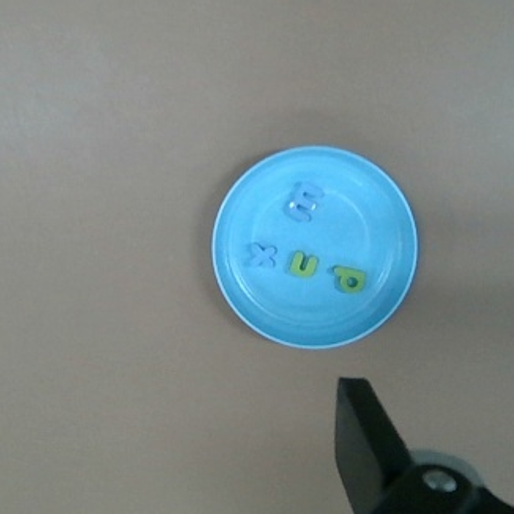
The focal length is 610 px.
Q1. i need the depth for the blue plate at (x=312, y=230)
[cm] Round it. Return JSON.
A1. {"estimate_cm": 62}

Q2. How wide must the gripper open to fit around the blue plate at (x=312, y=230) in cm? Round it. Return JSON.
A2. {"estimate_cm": 20}

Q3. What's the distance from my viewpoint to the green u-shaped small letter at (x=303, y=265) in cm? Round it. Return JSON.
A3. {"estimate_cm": 62}

